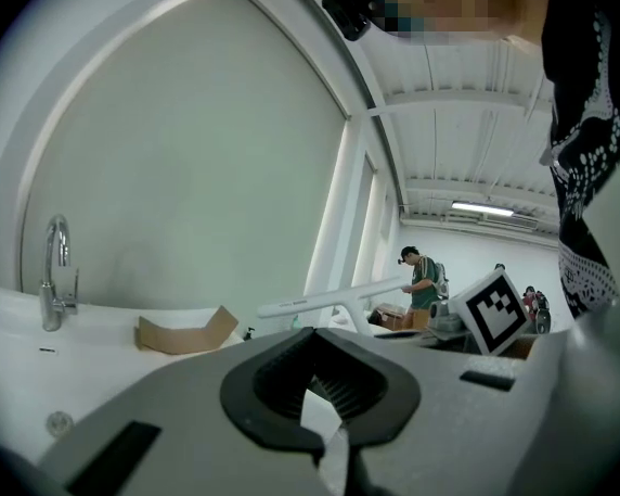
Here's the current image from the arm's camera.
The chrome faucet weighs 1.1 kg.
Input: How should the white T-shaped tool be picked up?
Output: Grip it firmly by its handle and lift it gently, keeping its long bar clear of nearby objects.
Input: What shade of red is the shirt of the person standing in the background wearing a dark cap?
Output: The shirt isn't red; it is green.
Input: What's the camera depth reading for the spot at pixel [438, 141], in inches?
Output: around 55.8 in
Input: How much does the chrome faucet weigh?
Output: The chrome faucet weighs 1.1 kg.
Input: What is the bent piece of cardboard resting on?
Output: The white sink or basin surface
